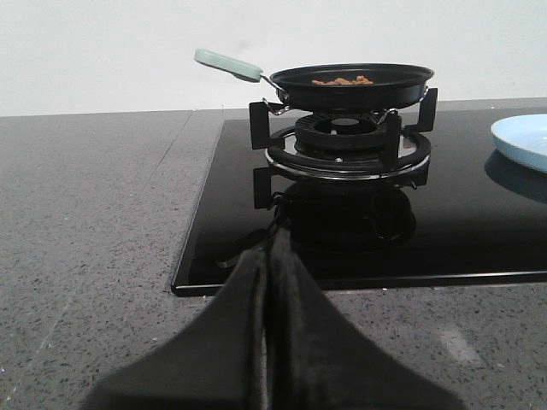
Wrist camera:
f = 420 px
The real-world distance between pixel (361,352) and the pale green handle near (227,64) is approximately 345 mm.
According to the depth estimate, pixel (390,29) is 677 mm from the camera.
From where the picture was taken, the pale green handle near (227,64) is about 381 mm away.
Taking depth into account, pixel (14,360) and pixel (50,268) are 83 mm apart.
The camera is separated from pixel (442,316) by 226 mm.
